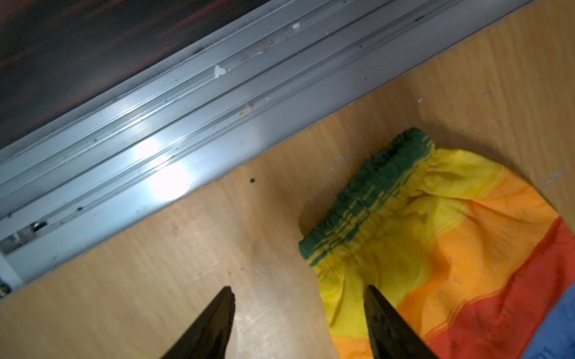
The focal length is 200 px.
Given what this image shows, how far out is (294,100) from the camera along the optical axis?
11.8 cm

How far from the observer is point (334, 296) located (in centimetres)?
11.6

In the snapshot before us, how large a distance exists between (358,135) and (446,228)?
0.075m

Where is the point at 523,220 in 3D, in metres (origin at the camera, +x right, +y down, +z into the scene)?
(0.152, 0.025, 0.130)

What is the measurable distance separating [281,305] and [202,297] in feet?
0.163

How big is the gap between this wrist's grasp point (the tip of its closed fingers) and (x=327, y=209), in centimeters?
4.9

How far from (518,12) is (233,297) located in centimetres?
22.3

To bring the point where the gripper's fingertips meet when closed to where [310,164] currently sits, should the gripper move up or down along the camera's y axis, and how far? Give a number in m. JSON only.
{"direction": "up", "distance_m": 0.059}

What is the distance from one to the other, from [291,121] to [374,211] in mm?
68

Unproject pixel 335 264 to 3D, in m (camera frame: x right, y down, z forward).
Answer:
(0.026, 0.046, 0.116)

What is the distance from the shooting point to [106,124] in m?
0.111

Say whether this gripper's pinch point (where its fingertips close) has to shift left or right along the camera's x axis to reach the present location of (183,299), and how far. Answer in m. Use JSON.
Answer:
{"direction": "left", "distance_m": 0.066}

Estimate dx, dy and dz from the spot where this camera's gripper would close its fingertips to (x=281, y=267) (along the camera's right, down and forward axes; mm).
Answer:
(-6, 1, 30)

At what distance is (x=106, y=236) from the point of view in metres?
0.115

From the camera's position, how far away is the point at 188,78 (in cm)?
11.2

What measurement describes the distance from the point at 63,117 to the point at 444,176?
217 millimetres

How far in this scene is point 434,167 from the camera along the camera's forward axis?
0.119 m

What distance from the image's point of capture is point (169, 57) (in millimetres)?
111

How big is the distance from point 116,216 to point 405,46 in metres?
0.191

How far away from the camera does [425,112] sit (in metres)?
0.123

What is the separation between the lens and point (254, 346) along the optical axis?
0.427ft

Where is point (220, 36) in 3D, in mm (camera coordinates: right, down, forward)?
(-38, -75, 112)
